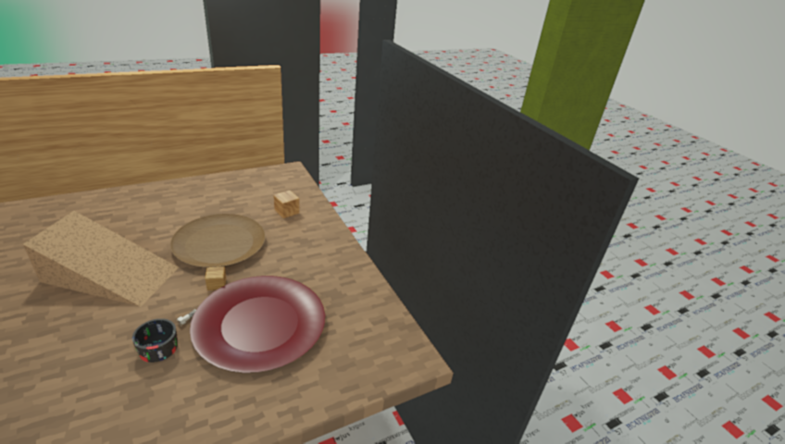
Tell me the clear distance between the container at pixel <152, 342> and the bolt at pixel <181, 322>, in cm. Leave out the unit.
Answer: 2
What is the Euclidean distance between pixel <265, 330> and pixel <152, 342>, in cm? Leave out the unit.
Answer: 17
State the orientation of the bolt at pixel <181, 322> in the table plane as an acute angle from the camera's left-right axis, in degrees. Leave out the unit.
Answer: 58
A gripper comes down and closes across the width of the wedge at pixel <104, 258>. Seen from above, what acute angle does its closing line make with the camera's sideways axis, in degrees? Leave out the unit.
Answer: 81
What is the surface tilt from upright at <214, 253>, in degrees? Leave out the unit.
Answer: 90
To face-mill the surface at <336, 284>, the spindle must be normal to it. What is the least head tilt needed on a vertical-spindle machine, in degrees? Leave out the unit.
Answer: 0
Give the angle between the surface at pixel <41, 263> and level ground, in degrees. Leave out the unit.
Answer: 90
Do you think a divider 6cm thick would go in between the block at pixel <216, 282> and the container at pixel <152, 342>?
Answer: yes
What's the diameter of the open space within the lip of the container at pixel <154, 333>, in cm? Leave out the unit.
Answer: 5
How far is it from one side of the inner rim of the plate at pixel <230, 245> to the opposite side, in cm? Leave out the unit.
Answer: 18
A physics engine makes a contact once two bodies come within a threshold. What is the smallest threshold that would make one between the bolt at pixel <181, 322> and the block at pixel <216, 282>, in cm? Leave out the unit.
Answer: 6
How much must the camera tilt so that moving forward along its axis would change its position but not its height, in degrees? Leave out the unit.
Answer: 34
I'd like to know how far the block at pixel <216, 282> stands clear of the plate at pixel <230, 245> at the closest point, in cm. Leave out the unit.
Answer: 2
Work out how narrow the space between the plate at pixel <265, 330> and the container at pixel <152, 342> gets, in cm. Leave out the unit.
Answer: 2
